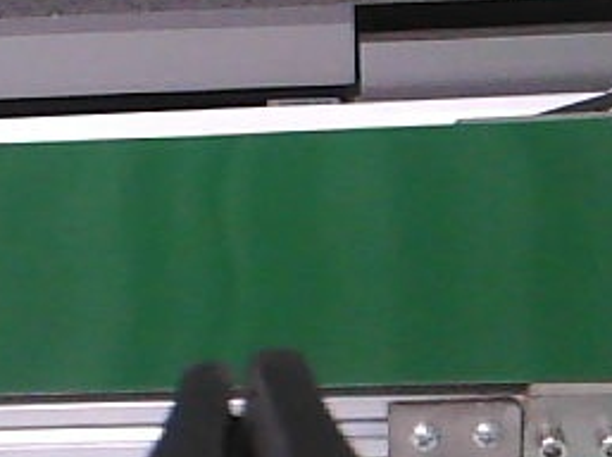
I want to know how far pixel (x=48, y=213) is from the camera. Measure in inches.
Around 15.4 in
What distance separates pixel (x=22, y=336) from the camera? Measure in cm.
Around 33.3 cm
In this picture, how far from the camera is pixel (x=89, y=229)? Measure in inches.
Around 15.0 in
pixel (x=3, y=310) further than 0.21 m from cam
Yes
